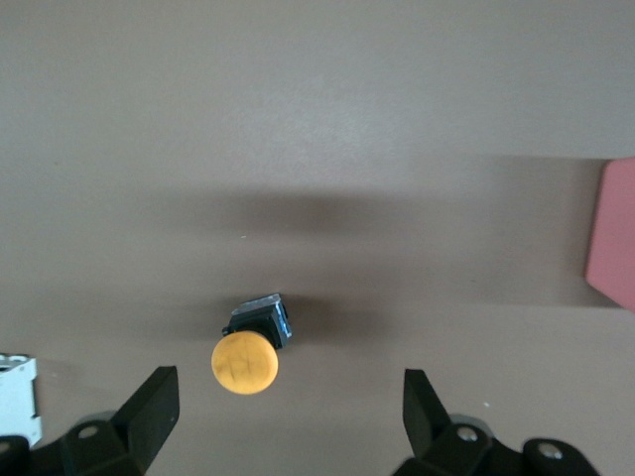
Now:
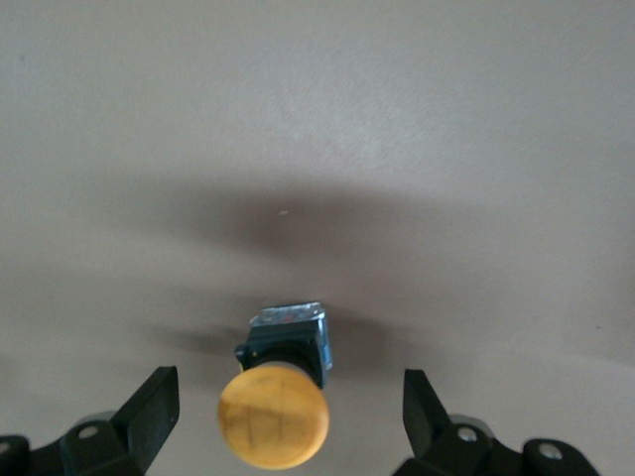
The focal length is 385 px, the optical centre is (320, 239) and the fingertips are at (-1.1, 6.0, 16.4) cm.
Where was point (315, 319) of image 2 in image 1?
[273, 304]
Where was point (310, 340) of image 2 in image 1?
[268, 317]
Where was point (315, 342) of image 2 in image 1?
[271, 318]
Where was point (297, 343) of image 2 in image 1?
[260, 320]
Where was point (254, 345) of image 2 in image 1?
[233, 325]
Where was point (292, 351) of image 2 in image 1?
[257, 325]
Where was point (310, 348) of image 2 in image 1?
[269, 322]
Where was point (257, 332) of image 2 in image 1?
[235, 317]
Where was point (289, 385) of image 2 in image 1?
[249, 340]
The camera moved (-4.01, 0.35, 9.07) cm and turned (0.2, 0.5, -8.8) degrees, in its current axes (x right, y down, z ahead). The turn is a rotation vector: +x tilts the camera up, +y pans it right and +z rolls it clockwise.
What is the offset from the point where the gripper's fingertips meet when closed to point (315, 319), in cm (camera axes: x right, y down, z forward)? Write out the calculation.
Match in image 1: (273, 304)
Lens distortion: small
Corrected for the turn = (273, 304) rotated by (-0.2, -0.5, 8.8) degrees = (260, 297)
Parallax in x = 260 - 315 = -55 px
Pixels from centre = 260 - 320 = -60 px
Depth = (focal length * move right - pixels from centre * move ahead) / parallax = (385 * (-4.01) - (-60) * 9.07) / (-55) = (-1543.85 - (-544.2)) / (-55) = -999.65 / (-55) = 18.2 cm
Right of the camera = (x - centre x) * depth / focal length = (315 - 320) * 18.2 / 385 = -0.2 cm
Down from the camera = (y - centre y) * depth / focal length = (319 - 239) * 18.2 / 385 = 3.8 cm
From the fingertips = (right, down, depth) - fingertips = (-0.2, 3.8, 18.2) - (-1.1, 6.0, 16.4) = (0.9, -2.2, 1.8) cm
Between the fingers? no
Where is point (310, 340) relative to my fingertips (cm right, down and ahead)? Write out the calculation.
Match in image 1: (268, 317)
Lens distortion: small
Corrected for the turn = (268, 317) rotated by (-0.2, -0.5, 8.8) degrees = (253, 309)
Parallax in x = 253 - 310 = -57 px
Pixels from centre = 253 - 320 = -67 px
Depth = (focal length * move right - pixels from centre * move ahead) / parallax = (385 * (-4.01) - (-67) * 9.07) / (-57) = (-1543.85 - (-607.69)) / (-57) = -936.16 / (-57) = 16.4 cm
Right of the camera = (x - centre x) * depth / focal length = (310 - 320) * 16.4 / 385 = -0.4 cm
Down from the camera = (y - centre y) * depth / focal length = (340 - 239) * 16.4 / 385 = 4.3 cm
From the fingertips = (right, down, depth) - fingertips = (-0.4, 4.3, 16.4) - (-1.1, 6.0, 16.4) = (0.7, -1.7, 0.0) cm
Between the fingers? maybe
